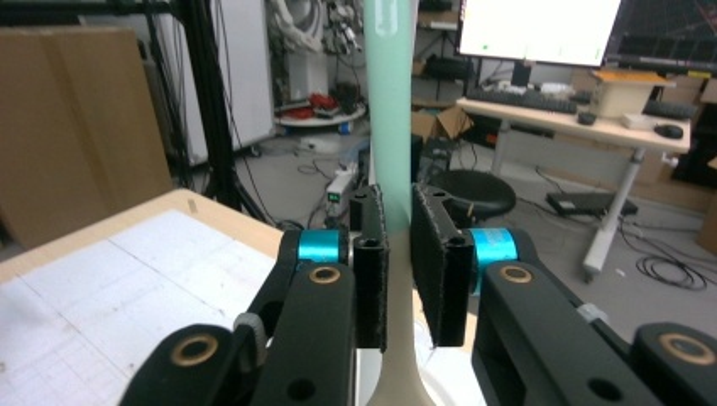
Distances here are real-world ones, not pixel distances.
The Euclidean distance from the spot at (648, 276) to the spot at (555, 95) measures 0.9 m.
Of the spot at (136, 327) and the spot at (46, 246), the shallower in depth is the spot at (136, 327).
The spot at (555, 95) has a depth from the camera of 1.6 m.
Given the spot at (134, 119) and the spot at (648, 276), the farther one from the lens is the spot at (134, 119).
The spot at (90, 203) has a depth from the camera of 1.8 m.
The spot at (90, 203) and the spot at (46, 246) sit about 1.4 m from each other.
